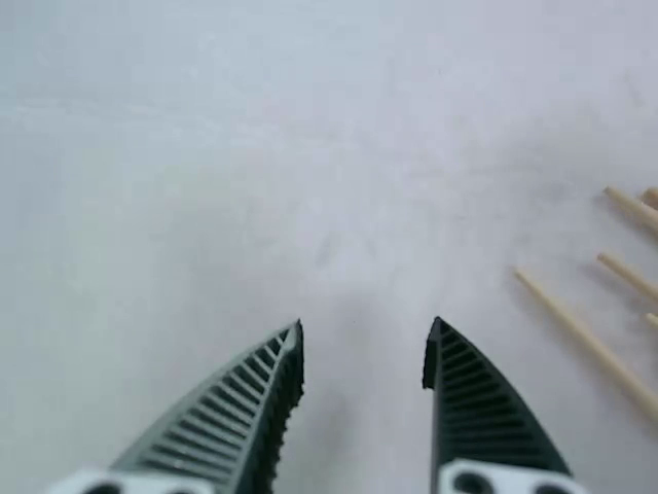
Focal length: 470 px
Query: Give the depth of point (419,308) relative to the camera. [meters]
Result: 0.155 m.
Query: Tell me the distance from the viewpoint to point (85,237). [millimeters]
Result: 193 mm.
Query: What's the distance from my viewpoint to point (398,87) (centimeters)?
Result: 18.6 cm.
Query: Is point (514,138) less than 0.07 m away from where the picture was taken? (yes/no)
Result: No.
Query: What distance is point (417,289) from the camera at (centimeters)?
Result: 15.7 cm.
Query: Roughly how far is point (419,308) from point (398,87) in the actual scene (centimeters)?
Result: 8.8 cm.
